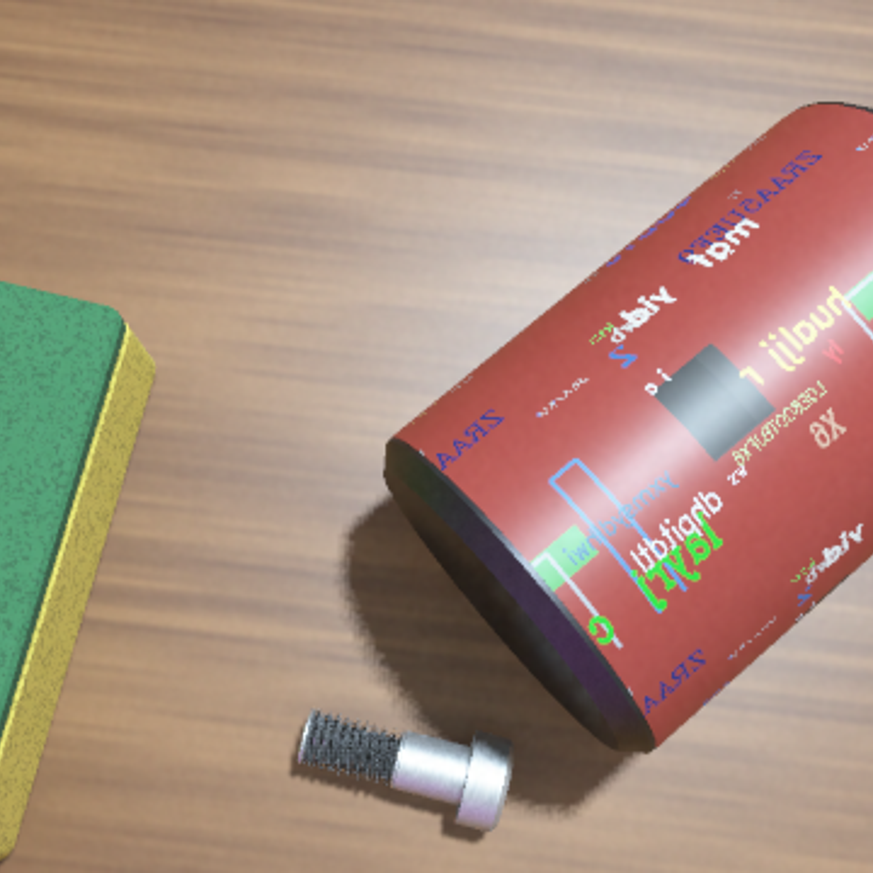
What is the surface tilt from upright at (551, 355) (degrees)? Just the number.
44
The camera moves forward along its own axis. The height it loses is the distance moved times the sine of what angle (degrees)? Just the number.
77
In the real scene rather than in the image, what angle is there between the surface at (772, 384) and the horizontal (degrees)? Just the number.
4
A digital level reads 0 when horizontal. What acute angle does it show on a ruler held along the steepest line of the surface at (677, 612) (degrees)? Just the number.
33
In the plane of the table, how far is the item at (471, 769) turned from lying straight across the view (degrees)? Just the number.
14
